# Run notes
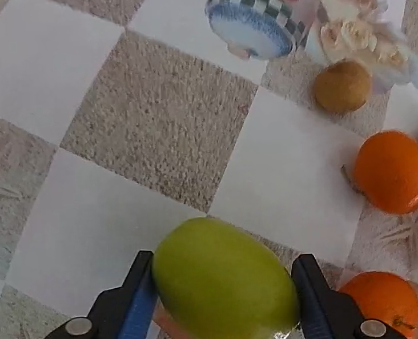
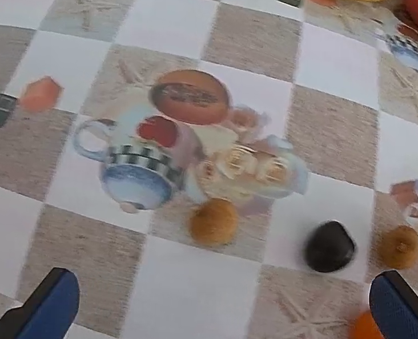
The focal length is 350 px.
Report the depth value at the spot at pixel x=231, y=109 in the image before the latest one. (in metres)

Maybe 0.148 m.

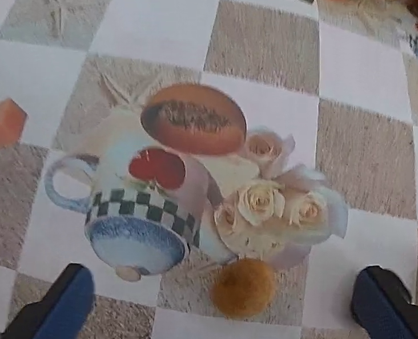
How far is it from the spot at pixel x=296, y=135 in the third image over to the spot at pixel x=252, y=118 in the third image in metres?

The distance is about 0.025 m.

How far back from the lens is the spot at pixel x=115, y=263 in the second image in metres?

The depth is 0.185 m.

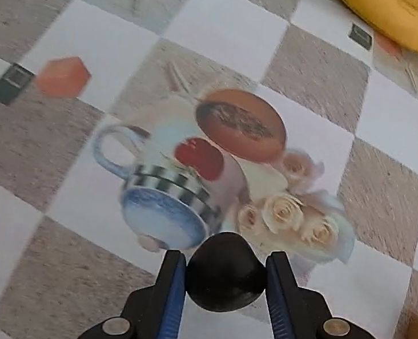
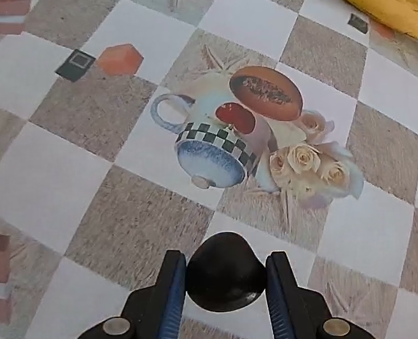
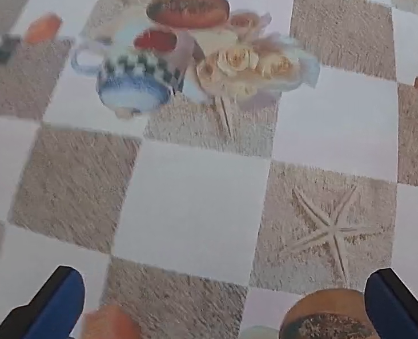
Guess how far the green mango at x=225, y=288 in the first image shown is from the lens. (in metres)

Approximately 0.097 m.

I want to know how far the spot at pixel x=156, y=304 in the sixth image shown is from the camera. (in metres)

That's 0.150 m.

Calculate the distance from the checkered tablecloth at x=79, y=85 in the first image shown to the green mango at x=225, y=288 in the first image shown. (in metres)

About 0.101 m.

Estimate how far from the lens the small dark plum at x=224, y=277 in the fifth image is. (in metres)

I'd estimate 0.111 m.

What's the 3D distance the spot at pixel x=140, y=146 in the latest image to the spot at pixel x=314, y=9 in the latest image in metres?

~0.134 m

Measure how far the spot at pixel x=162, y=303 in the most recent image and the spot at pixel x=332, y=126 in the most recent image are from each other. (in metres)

Around 0.120 m.

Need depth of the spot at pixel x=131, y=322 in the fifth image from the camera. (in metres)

Close to 0.080 m.

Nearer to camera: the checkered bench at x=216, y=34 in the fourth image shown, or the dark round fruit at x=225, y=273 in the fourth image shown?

That's the dark round fruit.

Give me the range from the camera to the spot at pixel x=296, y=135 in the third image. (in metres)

Depth: 0.178 m.

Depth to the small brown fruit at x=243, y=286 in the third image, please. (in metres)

It's 0.131 m away.

